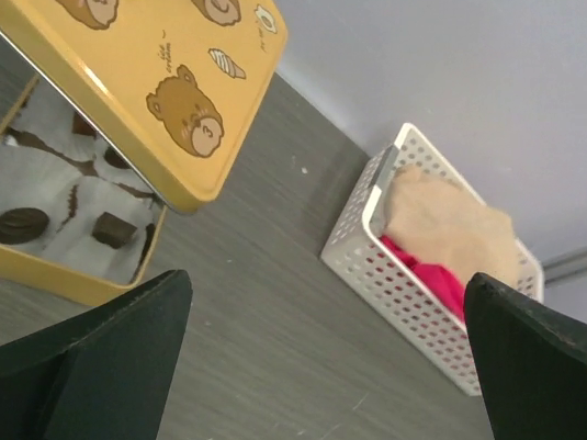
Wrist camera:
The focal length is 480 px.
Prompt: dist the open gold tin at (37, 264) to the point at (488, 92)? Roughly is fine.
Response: 0.50 metres.

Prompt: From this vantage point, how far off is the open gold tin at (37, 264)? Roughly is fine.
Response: 0.31 metres.

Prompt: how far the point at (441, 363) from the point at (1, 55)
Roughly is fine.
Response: 0.53 metres.

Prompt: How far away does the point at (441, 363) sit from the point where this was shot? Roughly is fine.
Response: 0.55 metres.

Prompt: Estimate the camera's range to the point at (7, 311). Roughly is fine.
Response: 0.33 metres.

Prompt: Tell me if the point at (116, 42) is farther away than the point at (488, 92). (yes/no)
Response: No.

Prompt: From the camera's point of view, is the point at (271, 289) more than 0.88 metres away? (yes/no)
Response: No.

